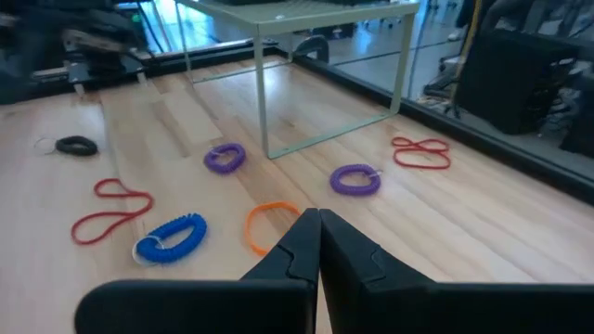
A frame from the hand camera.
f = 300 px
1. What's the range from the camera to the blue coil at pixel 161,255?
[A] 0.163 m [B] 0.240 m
[B]
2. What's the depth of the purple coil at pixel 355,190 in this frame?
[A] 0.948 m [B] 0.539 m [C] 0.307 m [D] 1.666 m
[C]
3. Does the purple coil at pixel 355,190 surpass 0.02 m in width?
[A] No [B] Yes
[B]
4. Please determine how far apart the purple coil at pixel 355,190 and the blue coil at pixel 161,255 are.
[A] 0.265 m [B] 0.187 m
[B]
